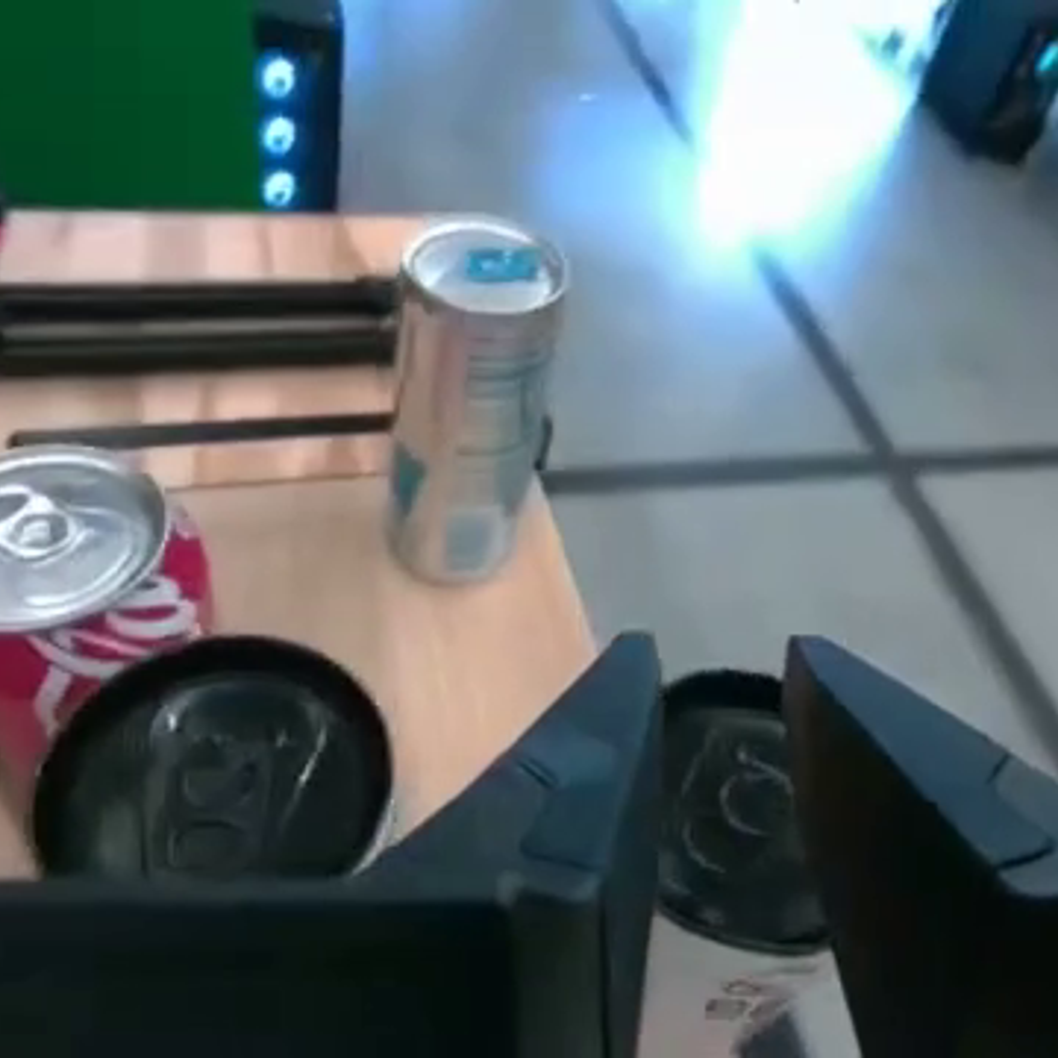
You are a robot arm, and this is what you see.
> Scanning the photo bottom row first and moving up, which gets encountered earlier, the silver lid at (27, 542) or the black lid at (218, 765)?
The black lid.
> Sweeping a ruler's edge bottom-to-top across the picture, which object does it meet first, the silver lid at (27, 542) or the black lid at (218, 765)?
The black lid.
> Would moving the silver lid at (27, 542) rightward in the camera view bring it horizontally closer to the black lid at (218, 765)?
Yes.
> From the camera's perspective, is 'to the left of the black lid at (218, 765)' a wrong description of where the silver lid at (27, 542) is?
No.
